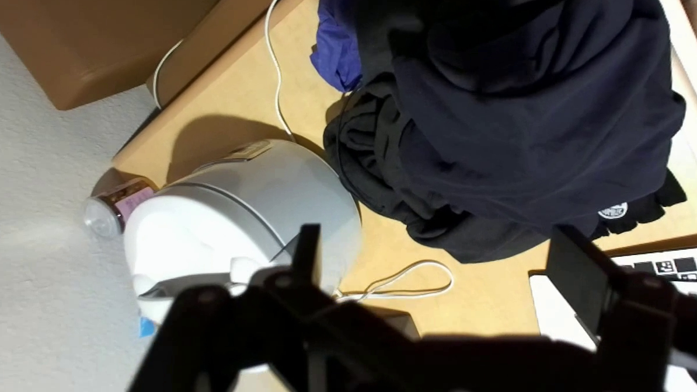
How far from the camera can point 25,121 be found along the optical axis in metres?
0.78

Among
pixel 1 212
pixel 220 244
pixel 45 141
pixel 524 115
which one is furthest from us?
pixel 45 141

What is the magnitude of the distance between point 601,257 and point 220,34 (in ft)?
2.40

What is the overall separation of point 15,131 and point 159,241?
470 mm

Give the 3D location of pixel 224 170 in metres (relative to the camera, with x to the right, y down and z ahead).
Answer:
(-0.156, -0.033, 0.540)

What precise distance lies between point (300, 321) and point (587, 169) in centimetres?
31.6

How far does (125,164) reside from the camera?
86.4 cm

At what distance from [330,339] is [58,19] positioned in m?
0.82

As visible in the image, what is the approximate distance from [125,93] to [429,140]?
0.81m

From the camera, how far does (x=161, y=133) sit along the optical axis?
2.575 feet

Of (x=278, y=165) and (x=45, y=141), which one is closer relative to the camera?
(x=278, y=165)

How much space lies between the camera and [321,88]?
0.61m

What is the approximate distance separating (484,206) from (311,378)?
1.129 feet

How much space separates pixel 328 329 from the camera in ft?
0.29

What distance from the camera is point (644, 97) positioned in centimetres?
32.9

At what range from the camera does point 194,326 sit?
0.10 metres

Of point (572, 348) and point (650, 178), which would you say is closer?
point (572, 348)

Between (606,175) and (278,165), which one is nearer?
(606,175)

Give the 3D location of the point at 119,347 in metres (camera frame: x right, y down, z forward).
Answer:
(-0.413, 0.274, 0.782)

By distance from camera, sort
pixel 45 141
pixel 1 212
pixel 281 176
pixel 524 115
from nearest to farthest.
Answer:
pixel 524 115
pixel 281 176
pixel 1 212
pixel 45 141

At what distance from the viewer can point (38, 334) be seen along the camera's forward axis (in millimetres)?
695

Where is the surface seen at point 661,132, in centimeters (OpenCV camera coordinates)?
(24.7, -5.0, 33.6)

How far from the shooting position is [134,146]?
83.7 cm
